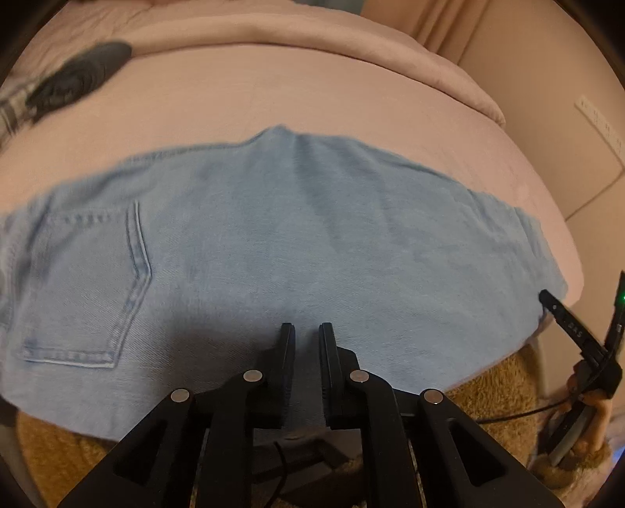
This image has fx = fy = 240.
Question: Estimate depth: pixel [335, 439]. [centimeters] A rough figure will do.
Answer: 9 centimeters from the camera.

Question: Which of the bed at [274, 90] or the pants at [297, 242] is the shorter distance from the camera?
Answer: The pants is nearer the lens.

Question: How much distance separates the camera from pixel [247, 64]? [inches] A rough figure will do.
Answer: Its depth is about 11 inches.

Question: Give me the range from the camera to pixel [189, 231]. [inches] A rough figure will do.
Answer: Around 5 inches.

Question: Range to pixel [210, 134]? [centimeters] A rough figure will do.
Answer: Approximately 18 centimeters.

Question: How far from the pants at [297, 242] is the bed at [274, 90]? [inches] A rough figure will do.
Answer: I get 9 inches.

